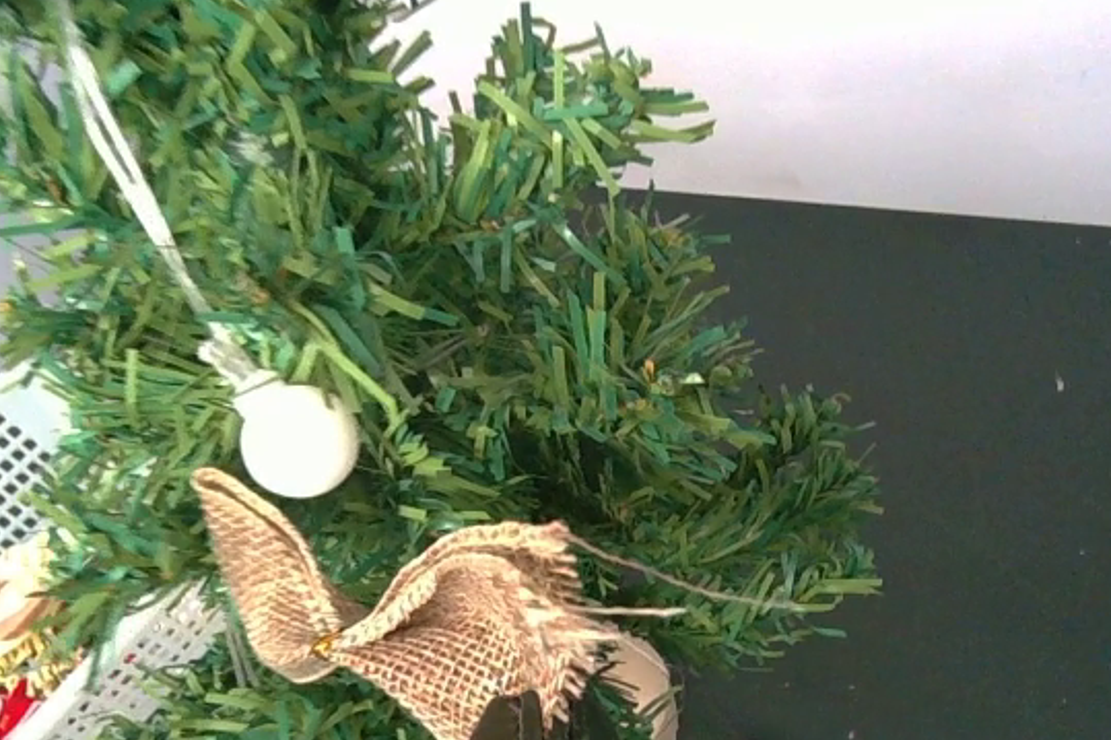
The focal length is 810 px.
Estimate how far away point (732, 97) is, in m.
0.576
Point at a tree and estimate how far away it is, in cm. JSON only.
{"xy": [460, 277], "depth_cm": 14.3}
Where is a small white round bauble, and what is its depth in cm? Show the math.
Position in the image: (295, 435)
Opposite edges: (242, 424), (355, 458)
Apparent span = √((355 − 242)² + (458 − 424)²) = 118 px
Actual span ≈ 1.7 cm
Distance from the camera = focal length × actual span ÷ apparent span = 810 × 1.7 ÷ 118 = 11.7 cm
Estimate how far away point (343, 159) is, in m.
0.128
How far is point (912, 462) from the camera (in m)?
0.471
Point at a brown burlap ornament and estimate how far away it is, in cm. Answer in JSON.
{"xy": [479, 621], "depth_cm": 10.0}
